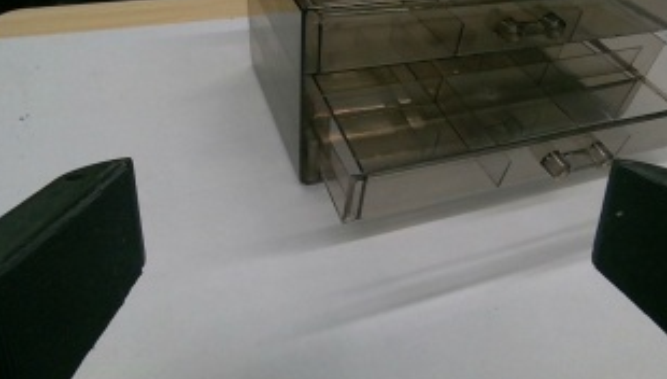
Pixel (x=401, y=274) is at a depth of 23 centimeters.
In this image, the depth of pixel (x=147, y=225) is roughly 24 centimeters.
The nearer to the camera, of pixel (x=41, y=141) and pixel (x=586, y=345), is pixel (x=586, y=345).
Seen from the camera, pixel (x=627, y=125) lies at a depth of 22 centimeters.
